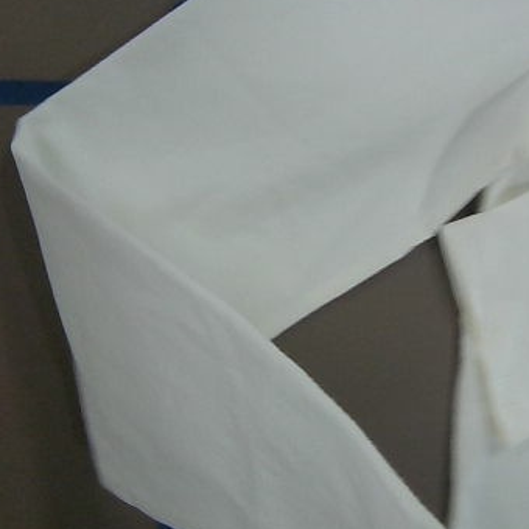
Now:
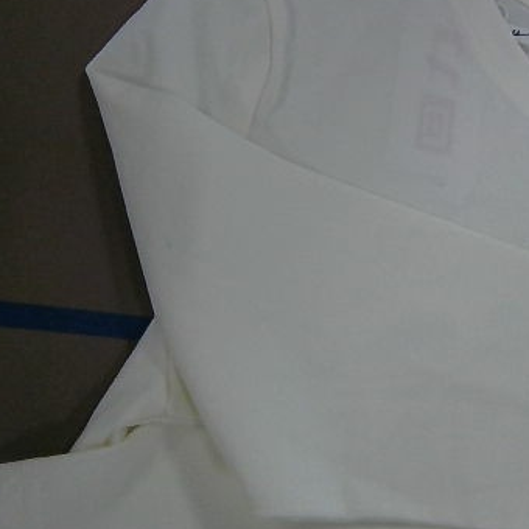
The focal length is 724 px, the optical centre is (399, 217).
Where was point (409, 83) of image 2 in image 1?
out of view
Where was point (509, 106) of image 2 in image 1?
out of view
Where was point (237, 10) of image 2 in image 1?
out of view
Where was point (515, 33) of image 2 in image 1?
out of view
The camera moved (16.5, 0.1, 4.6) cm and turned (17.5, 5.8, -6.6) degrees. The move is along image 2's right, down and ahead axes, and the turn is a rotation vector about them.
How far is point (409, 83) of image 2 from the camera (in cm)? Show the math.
Same point in image 1: out of view, so can't triangulate
Estimated depth: about 36.4 cm
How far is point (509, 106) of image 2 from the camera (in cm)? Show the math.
Same point in image 1: out of view, so can't triangulate
Estimated depth: about 38.2 cm
